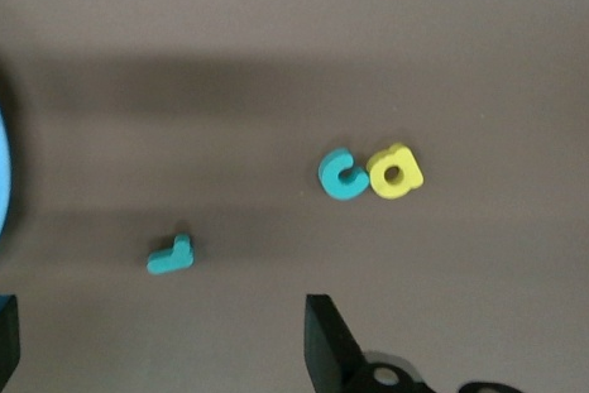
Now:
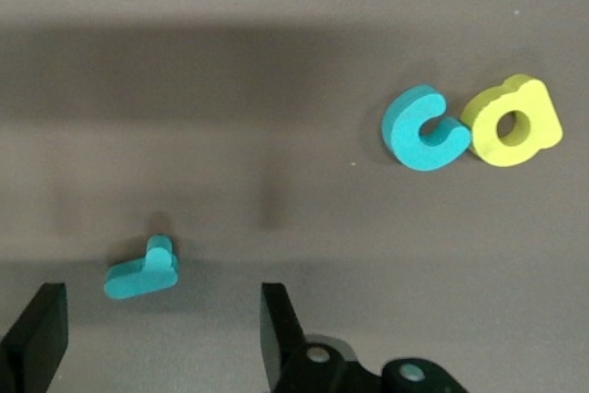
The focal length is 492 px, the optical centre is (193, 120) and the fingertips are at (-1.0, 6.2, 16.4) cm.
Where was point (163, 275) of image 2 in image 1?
[184, 259]
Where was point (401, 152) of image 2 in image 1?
[328, 187]
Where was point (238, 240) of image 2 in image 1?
[230, 239]
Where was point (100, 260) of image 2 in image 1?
[145, 248]
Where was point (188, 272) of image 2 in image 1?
[199, 258]
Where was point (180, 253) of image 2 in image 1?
[194, 245]
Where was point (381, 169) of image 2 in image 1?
[317, 198]
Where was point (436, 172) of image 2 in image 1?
[349, 200]
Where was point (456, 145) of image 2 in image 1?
[361, 184]
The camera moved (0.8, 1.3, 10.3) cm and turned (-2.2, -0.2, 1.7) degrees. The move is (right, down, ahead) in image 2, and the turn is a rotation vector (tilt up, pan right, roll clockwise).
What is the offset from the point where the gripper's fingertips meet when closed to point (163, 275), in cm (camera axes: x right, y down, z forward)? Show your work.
In image 1: (184, 259)
Lens distortion: small
Corrected for the turn = (184, 259) rotated by (2.2, 0.2, -1.7) degrees = (190, 239)
Disparity in y = 239 - 275 = -36 px
Pixels from centre = 239 - 120 = 119 px
Depth = (focal length * move down - pixels from centre * move ahead) / disparity = (492 * 1.3 - 119 * 10.3) / (-36) = (639.6 - 1225.7) / (-36) = -586.1 / (-36) = 16.3 cm
Right of the camera = (x - centre x) * depth / focal length = (163 - 193) * 16.3 / 492 = -1.0 cm
Down from the camera = (y - centre y) * depth / focal length = (275 - 120) * 16.3 / 492 = 5.1 cm
From the fingertips = (right, down, depth) - fingertips = (-1.0, 5.1, 16.3) - (-1.0, 6.2, 16.4) = (0.0, -1.1, -0.1) cm
Would closing now pinch that exact spot? maybe
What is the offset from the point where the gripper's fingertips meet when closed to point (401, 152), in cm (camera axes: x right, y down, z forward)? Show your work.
In image 1: (328, 187)
Lens distortion: small
Corrected for the turn = (328, 187) rotated by (2.2, 0.2, -1.7) degrees = (331, 164)
Disparity in x = 331 - 401 = -70 px
Pixels from centre = 331 - 193 = 138 px
Depth = (focal length * move right - pixels from centre * move ahead) / disparity = (492 * 0.8 - 138 * 10.3) / (-70) = (393.6 - 1421.4) / (-70) = -1027.8 / (-70) = 14.7 cm
Right of the camera = (x - centre x) * depth / focal length = (401 - 193) * 14.7 / 492 = 6.2 cm
Down from the camera = (y - centre y) * depth / focal length = (152 - 120) * 14.7 / 492 = 1.0 cm
From the fingertips = (right, down, depth) - fingertips = (6.2, 1.0, 14.7) - (-1.0, 6.2, 16.4) = (7.2, -5.2, -1.7) cm
Would closing now pinch that exact spot? no
